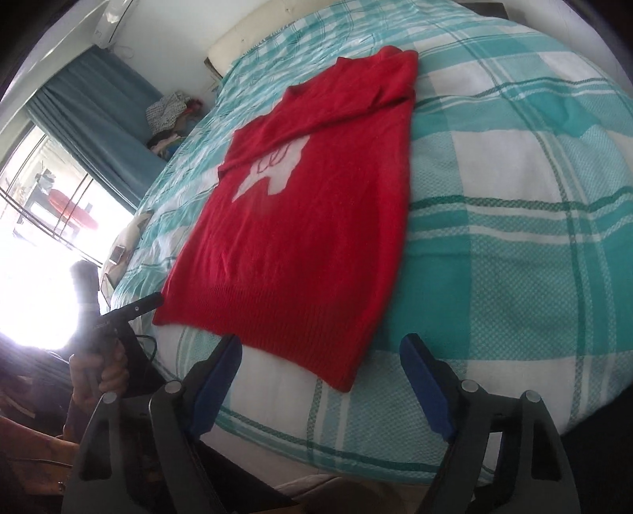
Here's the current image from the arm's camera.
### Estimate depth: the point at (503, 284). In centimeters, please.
9.5 cm

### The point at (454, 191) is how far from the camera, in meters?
0.131 m

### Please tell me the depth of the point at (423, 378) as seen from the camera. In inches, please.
3.1 in

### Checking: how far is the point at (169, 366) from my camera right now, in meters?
0.225 m

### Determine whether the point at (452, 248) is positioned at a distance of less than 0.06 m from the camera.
no

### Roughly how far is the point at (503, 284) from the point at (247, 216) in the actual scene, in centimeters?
23.4 cm

